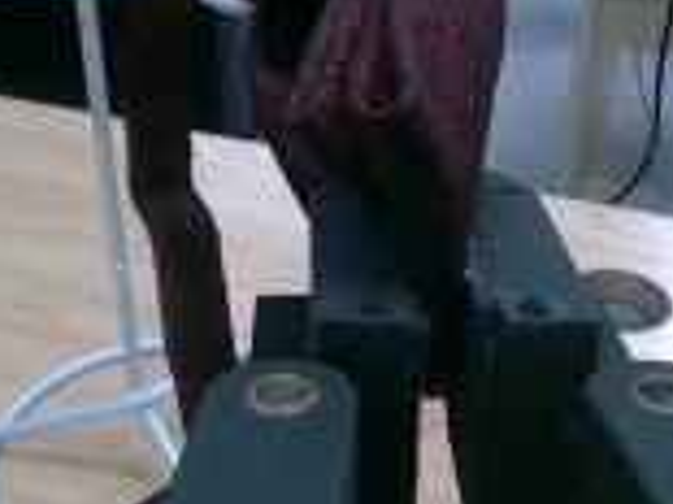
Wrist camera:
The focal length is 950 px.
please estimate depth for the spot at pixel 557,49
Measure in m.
~2.444 m
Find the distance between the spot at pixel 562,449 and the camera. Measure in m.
~0.081 m
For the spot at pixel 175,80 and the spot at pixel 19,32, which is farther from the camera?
The spot at pixel 19,32
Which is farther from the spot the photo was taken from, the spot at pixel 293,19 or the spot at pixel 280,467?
The spot at pixel 293,19
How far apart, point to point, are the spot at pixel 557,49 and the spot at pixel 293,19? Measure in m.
~2.462 m
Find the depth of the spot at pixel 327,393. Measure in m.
~0.073 m
